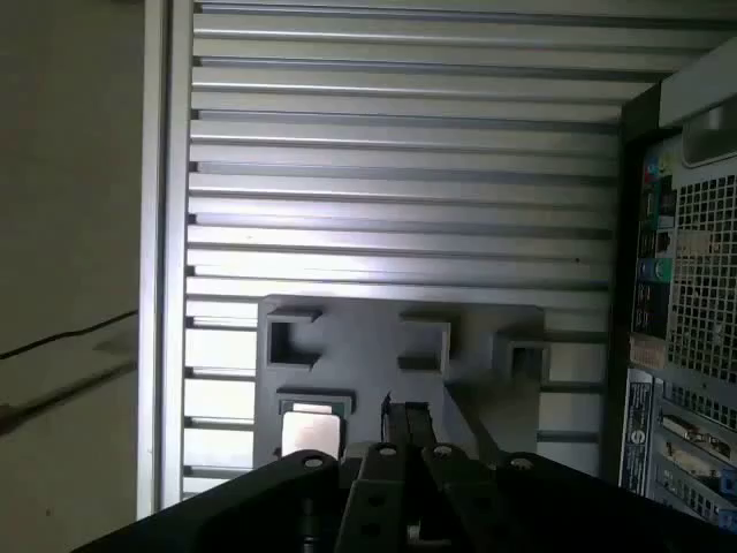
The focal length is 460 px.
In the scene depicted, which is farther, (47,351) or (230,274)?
(47,351)

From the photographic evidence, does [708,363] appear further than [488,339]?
No

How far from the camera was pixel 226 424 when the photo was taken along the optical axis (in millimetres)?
357

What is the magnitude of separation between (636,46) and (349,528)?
39.6 cm

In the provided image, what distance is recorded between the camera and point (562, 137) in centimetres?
34.2

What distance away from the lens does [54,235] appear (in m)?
1.17

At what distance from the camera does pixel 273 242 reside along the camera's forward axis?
35.0cm

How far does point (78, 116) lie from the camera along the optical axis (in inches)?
45.32

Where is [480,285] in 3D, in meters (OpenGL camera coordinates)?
(0.085, -0.002, -0.348)

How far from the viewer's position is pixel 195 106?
34.5cm

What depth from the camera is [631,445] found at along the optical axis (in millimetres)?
331

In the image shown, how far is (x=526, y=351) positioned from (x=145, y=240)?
296 millimetres

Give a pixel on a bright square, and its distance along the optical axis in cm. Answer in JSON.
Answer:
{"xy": [312, 429], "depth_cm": 33.3}

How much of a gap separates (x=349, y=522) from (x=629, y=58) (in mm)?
388

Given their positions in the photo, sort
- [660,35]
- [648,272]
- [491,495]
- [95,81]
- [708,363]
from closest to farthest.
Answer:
[491,495]
[708,363]
[648,272]
[660,35]
[95,81]

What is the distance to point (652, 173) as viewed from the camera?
0.31 metres

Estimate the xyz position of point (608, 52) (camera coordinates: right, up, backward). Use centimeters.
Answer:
(17.9, 17.2, -33.8)

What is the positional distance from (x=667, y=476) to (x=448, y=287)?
0.20m
